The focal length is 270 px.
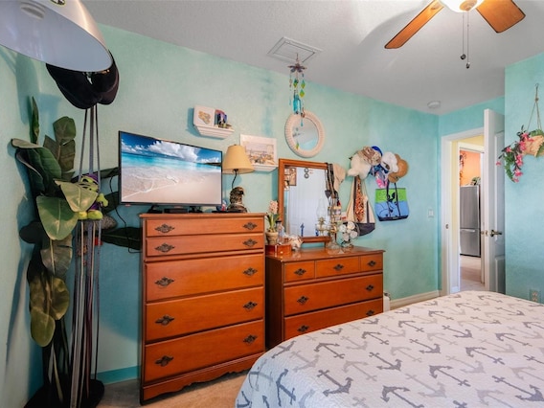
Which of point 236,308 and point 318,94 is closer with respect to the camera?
point 236,308

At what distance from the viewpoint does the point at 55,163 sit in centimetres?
146

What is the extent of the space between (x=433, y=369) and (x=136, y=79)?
2573 mm

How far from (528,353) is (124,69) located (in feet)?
9.51

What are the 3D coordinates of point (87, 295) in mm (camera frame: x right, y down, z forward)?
(-1054, 524, 1613)

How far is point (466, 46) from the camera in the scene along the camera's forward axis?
2229mm

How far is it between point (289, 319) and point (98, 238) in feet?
4.90

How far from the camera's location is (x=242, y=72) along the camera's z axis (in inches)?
102

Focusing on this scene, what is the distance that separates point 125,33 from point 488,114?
3.40 meters

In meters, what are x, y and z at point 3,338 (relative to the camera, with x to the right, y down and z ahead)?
(-1.23, 0.62, 1.31)

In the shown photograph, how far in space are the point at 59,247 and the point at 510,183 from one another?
3.62 meters

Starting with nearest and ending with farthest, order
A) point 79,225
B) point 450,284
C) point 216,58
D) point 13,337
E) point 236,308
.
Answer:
point 13,337 < point 79,225 < point 236,308 < point 216,58 < point 450,284

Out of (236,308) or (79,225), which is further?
(236,308)

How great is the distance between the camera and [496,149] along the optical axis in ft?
9.08

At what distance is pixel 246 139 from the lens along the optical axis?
258 centimetres

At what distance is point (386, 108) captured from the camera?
3.45m

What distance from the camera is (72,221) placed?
4.43ft

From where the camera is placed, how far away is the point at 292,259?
7.37 feet

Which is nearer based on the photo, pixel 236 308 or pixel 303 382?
pixel 303 382

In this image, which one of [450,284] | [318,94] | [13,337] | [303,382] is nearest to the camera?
[303,382]

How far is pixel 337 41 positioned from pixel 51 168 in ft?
7.02

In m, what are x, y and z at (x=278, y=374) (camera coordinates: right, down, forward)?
(0.02, 0.63, 1.01)

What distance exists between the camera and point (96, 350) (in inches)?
75.4
